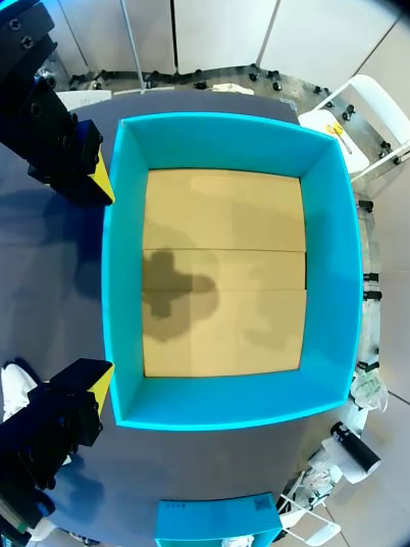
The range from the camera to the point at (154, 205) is 33.9 cm.
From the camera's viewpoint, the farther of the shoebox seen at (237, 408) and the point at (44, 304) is the point at (44, 304).
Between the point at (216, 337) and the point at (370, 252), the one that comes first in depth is the point at (216, 337).
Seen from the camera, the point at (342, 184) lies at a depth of 23.4 cm.
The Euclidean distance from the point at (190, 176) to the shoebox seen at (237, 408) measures 36.2 cm.
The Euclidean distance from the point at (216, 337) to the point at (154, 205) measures 23.8 cm.
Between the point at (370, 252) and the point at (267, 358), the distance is 145.2 cm.
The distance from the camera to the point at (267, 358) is 33.9 cm.
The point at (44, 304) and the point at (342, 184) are 53.1 cm apart.
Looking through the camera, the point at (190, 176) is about 34.5 cm away.
